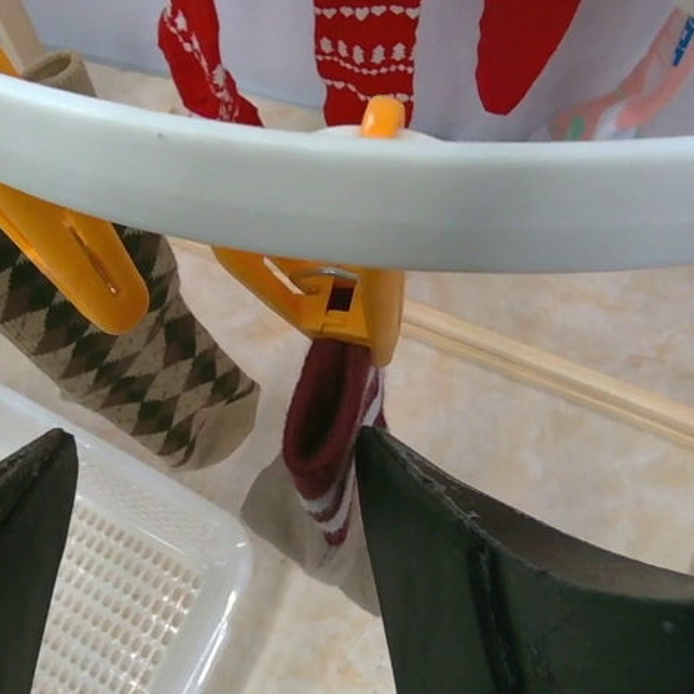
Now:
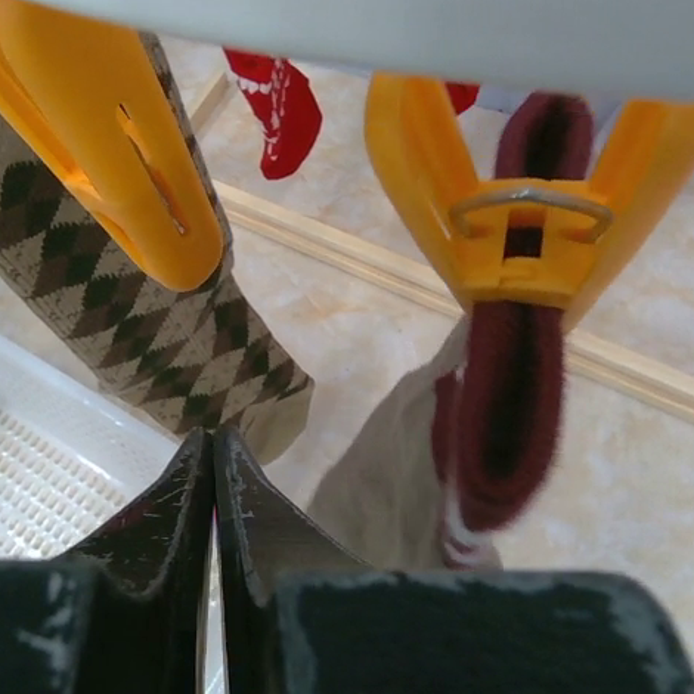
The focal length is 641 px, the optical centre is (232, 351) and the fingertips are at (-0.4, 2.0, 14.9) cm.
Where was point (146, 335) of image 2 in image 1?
[102, 350]
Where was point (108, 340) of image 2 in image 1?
[68, 355]
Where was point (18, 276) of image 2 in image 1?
out of view
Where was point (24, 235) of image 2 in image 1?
out of view
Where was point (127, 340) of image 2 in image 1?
[85, 354]
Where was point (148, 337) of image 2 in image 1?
[103, 351]
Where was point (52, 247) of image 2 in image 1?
[17, 280]
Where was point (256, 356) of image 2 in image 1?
[203, 365]
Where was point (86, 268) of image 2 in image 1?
[47, 295]
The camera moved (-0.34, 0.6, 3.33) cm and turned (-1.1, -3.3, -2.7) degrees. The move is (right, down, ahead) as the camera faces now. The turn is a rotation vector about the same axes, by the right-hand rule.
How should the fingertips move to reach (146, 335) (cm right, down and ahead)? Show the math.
In image 1: (102, 350)
Lens distortion: small
With the camera's turn undone = (102, 350) rotated by (1.1, 3.3, 2.7) degrees = (140, 333)
Disparity in x = 140 - 146 = -6 px, too small to triangulate
Depth ≈ 24.1 cm
Right of the camera = (x - centre x) · depth / focal length = (146 - 232) · 24.1 / 641 = -3.2 cm
Down from the camera = (y - centre y) · depth / focal length = (335 - 351) · 24.1 / 641 = -0.6 cm
From the fingertips = (right, down, depth) - fingertips = (-3.2, -0.6, 24.1) - (-0.4, 2.0, 14.9) = (-2.8, -2.6, 9.2) cm
Between the fingers? no
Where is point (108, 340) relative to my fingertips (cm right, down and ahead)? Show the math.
In image 1: (68, 355)
Lens distortion: small
With the camera's turn undone = (68, 355) rotated by (1.1, 3.3, 2.7) degrees = (107, 336)
Disparity in y = 336 - 340 = -4 px, too small to triangulate
Depth ≈ 22.7 cm
Right of the camera = (x - centre x) · depth / focal length = (108 - 232) · 22.7 / 641 = -4.4 cm
Down from the camera = (y - centre y) · depth / focal length = (340 - 351) · 22.7 / 641 = -0.4 cm
From the fingertips = (right, down, depth) - fingertips = (-4.4, -0.4, 22.7) - (-0.4, 2.0, 14.9) = (-4.0, -2.4, 7.8) cm
Between the fingers? no
